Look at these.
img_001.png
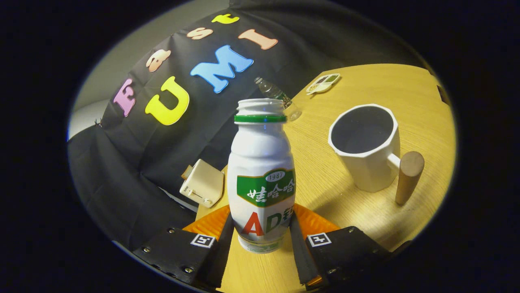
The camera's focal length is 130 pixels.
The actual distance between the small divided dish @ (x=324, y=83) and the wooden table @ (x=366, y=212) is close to 59 cm.
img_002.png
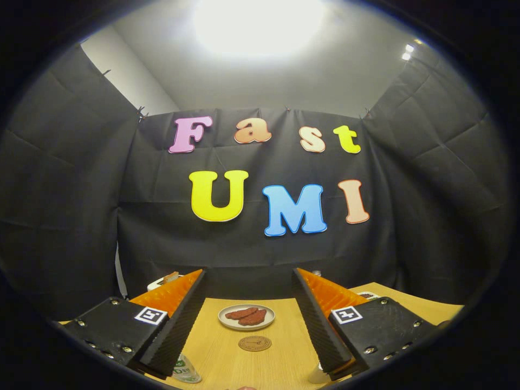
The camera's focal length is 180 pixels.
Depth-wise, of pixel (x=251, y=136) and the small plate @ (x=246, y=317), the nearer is the small plate @ (x=246, y=317).
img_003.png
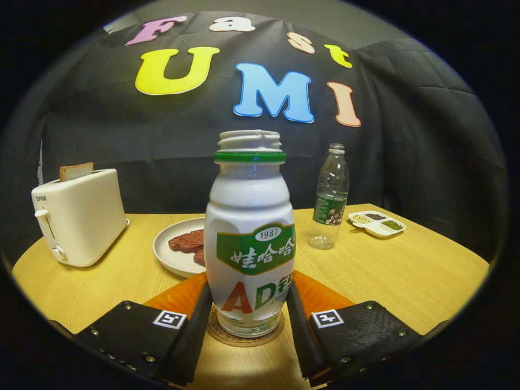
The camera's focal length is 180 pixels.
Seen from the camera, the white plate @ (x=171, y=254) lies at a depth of 25 cm.
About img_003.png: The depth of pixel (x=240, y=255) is 8 cm.
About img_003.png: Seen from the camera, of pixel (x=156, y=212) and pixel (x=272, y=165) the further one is pixel (x=156, y=212).
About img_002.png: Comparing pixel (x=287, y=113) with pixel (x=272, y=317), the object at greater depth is pixel (x=287, y=113).
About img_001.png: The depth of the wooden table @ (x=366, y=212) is 13 cm.
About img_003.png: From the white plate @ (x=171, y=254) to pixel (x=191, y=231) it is 7 cm.
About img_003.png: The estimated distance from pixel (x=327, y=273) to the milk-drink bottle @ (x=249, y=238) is 22 cm.
